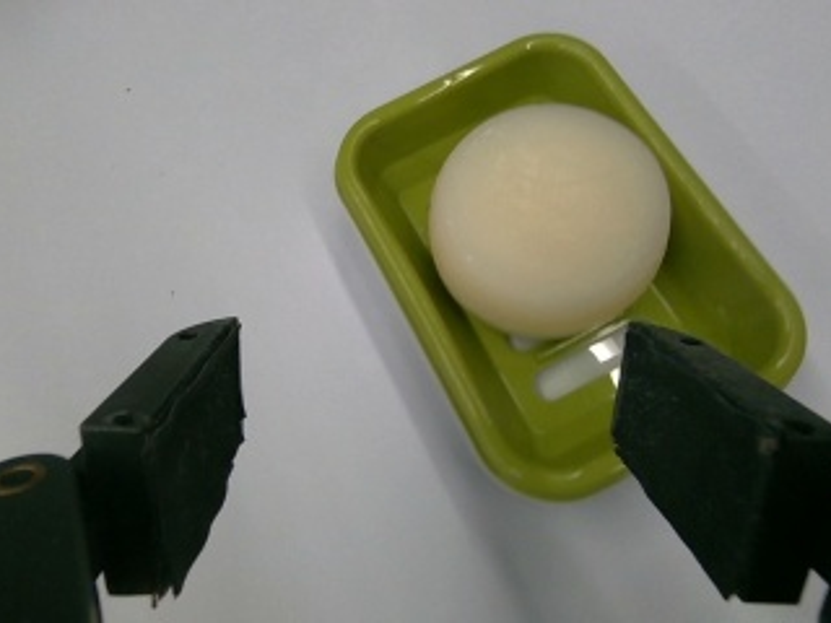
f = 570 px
(1) will need to grip the round cream soap @ (546, 219), how wide is it
Report lengths in mm.
Solution: Width-wise, the round cream soap @ (546, 219) comes in at 63 mm.
(2) Next, the distance between the round cream soap @ (546, 219) and the green soap dish @ (388, 167). Report lengths in mm.
Solution: The distance from the round cream soap @ (546, 219) to the green soap dish @ (388, 167) is 63 mm.
(3) So how far away from us is the green soap dish @ (388, 167) in this picture? Report lengths in mm.
Solution: The distance between the lens and the green soap dish @ (388, 167) is 190 mm.
